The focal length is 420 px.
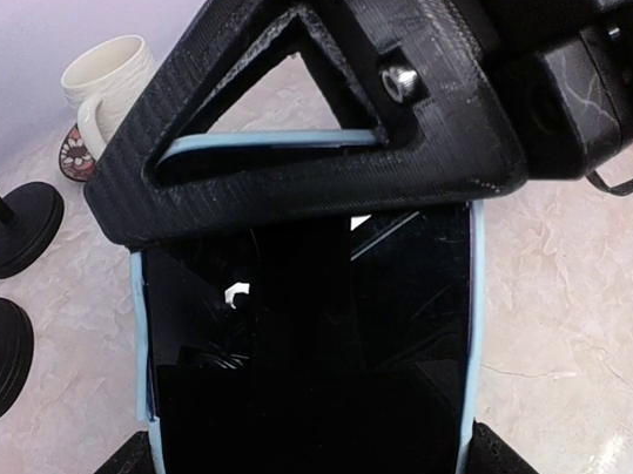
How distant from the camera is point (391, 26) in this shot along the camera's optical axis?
0.190 ft

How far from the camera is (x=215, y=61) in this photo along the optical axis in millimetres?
67

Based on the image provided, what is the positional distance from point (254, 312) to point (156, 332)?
0.022 metres

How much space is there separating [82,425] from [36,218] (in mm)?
204

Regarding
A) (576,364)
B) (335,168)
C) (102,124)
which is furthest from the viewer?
(102,124)

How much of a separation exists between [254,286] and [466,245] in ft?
0.151

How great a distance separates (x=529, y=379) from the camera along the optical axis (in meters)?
0.214

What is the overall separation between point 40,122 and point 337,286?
0.539 metres

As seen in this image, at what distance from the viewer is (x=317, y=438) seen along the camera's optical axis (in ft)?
0.270

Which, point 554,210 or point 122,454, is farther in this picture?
point 554,210

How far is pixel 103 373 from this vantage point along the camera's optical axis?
24.5 centimetres

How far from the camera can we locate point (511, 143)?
2.30 inches

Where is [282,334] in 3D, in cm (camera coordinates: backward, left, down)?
(-8.7, 0.7, 2.1)

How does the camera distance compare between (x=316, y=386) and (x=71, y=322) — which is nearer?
(x=316, y=386)

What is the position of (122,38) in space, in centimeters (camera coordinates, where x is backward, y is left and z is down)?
(-35.6, 19.5, -20.4)

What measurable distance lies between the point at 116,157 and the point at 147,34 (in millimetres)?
520

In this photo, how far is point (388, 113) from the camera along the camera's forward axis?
6.9cm

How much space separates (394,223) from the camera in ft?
0.278

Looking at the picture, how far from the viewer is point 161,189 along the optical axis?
0.238 ft

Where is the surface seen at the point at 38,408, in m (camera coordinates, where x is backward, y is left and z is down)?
(-0.230, 0.197, 0.121)

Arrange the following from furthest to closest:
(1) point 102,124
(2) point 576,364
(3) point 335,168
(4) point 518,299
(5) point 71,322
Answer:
(1) point 102,124, (5) point 71,322, (4) point 518,299, (2) point 576,364, (3) point 335,168

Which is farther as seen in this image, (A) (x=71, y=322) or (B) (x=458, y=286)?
(A) (x=71, y=322)

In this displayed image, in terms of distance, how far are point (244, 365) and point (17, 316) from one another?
289 millimetres
